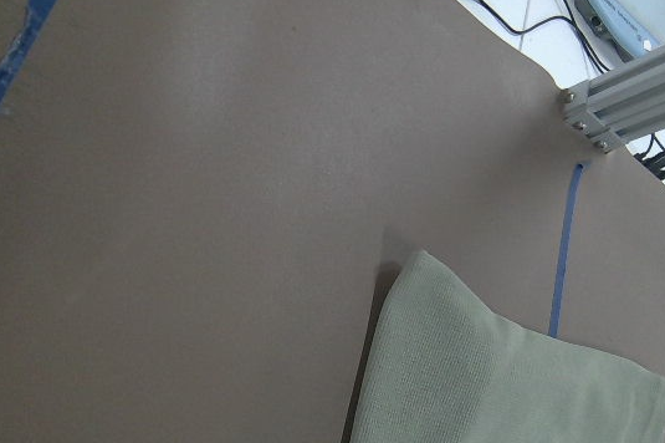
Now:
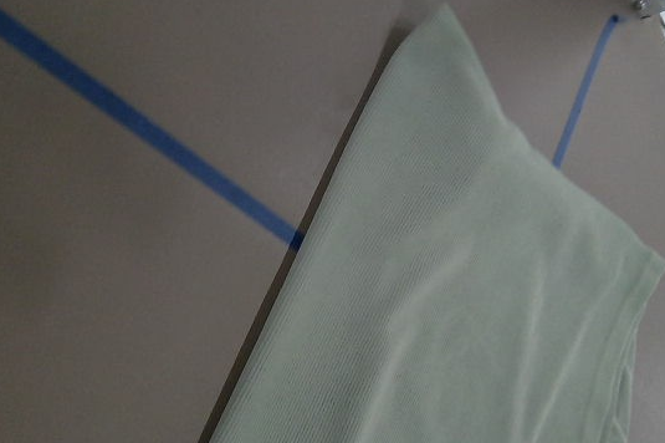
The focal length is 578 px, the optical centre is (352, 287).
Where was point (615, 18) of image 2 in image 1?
[580, 165]
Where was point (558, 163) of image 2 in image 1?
[554, 333]
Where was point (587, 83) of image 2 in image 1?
[566, 242]
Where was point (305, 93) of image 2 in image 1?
[310, 393]
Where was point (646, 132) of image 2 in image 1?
[632, 258]
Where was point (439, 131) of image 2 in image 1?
[438, 363]
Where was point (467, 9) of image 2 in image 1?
[441, 233]
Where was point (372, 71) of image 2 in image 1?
[366, 339]
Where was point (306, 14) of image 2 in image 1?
[297, 318]
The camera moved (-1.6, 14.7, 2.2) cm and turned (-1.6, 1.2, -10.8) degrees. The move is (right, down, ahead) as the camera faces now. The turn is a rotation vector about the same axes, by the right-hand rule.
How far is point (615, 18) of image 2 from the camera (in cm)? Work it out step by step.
Match in image 1: (580, 165)
Lens distortion: small
Corrected for the turn = (580, 165) rotated by (1.6, -1.2, 10.8) degrees = (588, 193)
Shift in y = 193 - 18 = 175 px
Pixels from centre = 193 - 287 = -94 px
Depth = (focal length * move down - pixels from centre * move ahead) / shift = (578 * 14.7 - (-94) * 2.2) / 175 = (8496.6 - (-206.8)) / 175 = 8703.4 / 175 = 49.7 cm
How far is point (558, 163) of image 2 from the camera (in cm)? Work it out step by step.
Match in image 1: (554, 333)
Lens distortion: small
Corrected for the turn = (554, 333) rotated by (1.6, -1.2, 10.8) degrees = (530, 352)
Shift in y = 352 - 163 = 189 px
Pixels from centre = 352 - 287 = 65 px
Depth = (focal length * move down - pixels from centre * move ahead) / shift = (578 * 14.7 - 65 * 2.2) / 189 = (8496.6 - 143) / 189 = 8353.6 / 189 = 44.2 cm
